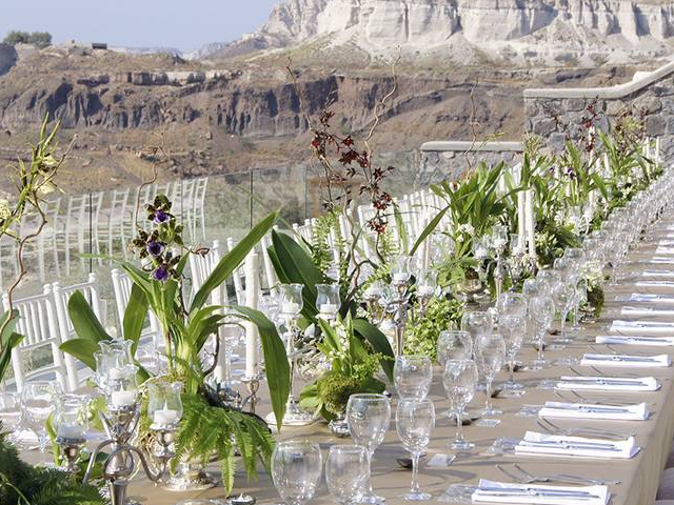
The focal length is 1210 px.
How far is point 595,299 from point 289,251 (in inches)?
54.5

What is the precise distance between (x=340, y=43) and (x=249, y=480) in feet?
232

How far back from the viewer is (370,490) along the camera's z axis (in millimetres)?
2290

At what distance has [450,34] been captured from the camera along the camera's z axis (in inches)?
2967

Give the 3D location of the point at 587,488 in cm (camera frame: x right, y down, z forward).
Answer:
(47, 44, 228)

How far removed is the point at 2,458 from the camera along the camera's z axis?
5.94 ft

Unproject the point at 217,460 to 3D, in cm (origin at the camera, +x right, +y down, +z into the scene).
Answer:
(-25, 43, 248)

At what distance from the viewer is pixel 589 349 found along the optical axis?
370 cm

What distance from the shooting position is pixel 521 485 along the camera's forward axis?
2293 millimetres

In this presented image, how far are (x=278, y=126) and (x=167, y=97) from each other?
18.8 ft

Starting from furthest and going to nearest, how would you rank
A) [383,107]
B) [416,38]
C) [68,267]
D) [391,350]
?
[416,38] → [68,267] → [383,107] → [391,350]

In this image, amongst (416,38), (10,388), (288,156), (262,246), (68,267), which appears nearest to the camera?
(10,388)

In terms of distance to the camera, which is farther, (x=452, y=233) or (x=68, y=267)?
(x=68, y=267)

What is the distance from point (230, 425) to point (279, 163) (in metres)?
47.7

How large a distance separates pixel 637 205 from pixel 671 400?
335 cm

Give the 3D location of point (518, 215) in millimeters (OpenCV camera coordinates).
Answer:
(731, -150, 4901)

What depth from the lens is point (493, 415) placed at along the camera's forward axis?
9.43ft

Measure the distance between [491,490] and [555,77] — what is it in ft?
198

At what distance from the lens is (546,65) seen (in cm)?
6632

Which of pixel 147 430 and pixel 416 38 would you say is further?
pixel 416 38

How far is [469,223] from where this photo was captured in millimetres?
5009

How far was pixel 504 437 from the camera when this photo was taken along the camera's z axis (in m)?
2.69

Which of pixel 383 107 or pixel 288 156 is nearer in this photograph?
pixel 383 107
